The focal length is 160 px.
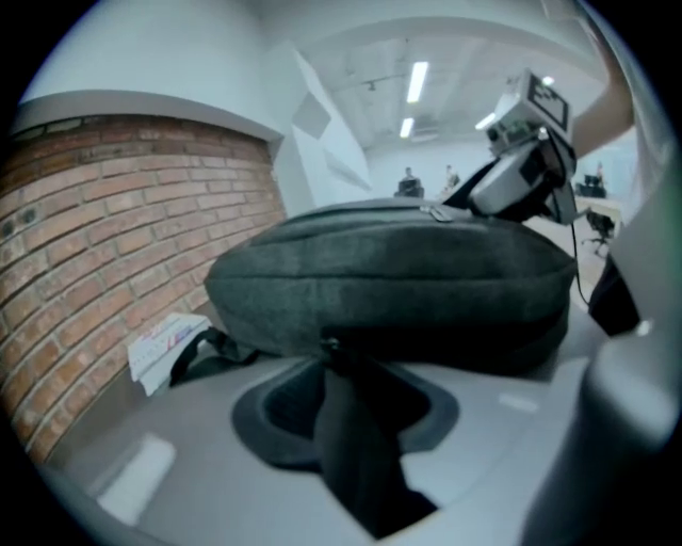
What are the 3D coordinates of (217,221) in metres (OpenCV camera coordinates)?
(-0.469, -0.199, 0.503)

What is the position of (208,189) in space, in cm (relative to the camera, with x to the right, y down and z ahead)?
(-50.4, -32.0, 46.0)

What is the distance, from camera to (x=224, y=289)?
0.470 feet

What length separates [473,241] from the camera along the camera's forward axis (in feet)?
0.27

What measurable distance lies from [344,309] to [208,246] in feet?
1.99

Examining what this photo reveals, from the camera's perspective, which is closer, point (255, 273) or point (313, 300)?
point (313, 300)

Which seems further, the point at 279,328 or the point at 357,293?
the point at 279,328

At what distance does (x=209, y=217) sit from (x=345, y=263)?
64.2cm

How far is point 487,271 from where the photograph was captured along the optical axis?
73mm

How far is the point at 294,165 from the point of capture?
79.5cm

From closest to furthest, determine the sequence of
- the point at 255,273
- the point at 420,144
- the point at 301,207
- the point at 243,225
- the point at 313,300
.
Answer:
the point at 313,300 < the point at 255,273 < the point at 243,225 < the point at 301,207 < the point at 420,144

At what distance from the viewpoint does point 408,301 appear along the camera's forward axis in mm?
83

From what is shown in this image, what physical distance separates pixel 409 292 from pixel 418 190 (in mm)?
2871

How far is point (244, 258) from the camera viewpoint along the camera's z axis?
14.4 cm

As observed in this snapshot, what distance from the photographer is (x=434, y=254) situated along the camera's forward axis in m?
0.09

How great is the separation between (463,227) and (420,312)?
6.4cm

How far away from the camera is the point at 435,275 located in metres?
0.08
